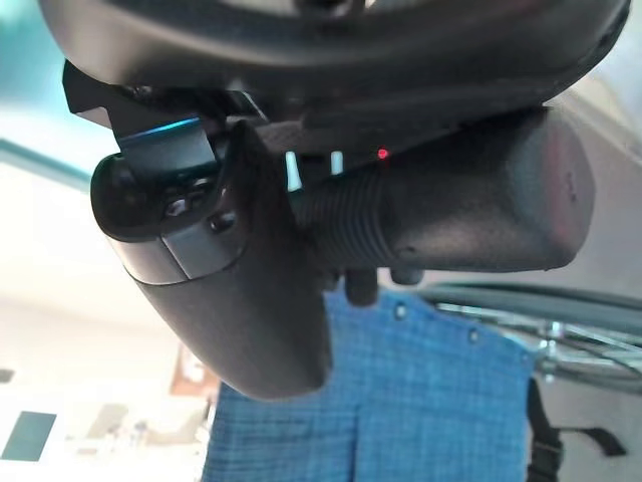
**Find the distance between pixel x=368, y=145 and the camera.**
Around 7.1 cm.

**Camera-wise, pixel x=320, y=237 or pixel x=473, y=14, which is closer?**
Pixel x=473, y=14.

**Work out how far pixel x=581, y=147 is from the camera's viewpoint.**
Around 6.0 cm.

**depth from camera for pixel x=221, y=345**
Around 6.8 cm.

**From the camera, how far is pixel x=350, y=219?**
Around 7.0 cm.

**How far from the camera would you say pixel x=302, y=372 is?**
Around 7.7 cm.

